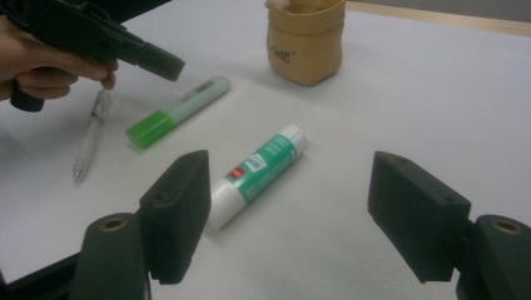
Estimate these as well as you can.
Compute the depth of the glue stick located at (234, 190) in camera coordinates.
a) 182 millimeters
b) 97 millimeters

a

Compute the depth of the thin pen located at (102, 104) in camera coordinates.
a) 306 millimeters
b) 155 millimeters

a

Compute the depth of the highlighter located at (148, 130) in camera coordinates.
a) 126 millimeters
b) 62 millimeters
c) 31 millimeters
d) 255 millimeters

d

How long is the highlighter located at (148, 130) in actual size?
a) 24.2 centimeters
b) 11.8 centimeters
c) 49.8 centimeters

b

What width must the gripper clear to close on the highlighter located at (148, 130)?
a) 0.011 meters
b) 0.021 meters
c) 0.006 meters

b

